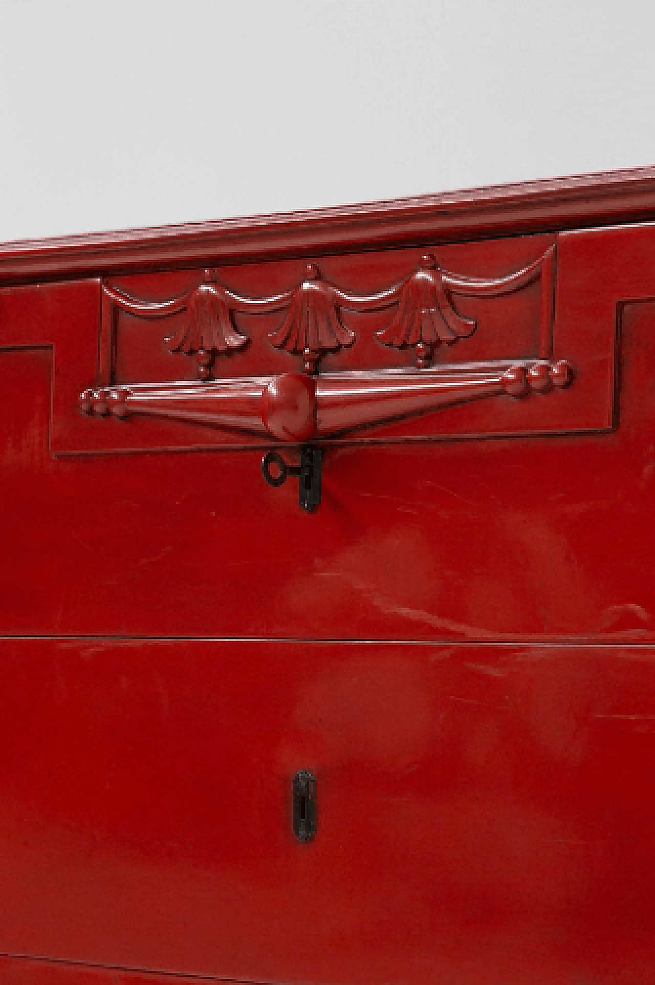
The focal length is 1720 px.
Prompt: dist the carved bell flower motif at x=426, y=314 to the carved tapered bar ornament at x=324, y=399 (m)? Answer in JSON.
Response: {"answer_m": 0.076}

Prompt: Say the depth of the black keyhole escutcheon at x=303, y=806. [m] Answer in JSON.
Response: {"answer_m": 0.994}

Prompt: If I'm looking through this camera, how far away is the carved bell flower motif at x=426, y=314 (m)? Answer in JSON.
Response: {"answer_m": 0.980}

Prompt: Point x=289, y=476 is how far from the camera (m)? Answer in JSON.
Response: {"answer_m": 1.018}

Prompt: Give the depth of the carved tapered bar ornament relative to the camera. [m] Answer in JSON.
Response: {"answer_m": 0.988}

